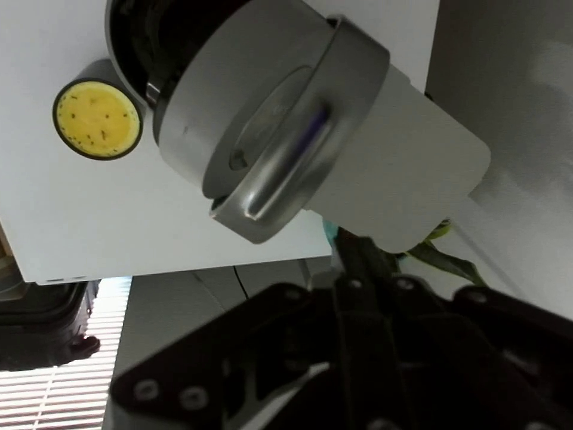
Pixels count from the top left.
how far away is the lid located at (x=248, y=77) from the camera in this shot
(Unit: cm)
Roughly 16.7 centimeters
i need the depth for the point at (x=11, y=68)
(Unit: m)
Roughly 0.509 meters
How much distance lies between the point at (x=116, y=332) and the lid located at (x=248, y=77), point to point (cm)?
Roughly 116.4 centimeters
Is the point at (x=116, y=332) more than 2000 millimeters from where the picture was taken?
No
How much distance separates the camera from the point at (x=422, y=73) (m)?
Roughly 0.595 meters
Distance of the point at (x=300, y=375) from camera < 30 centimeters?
Yes
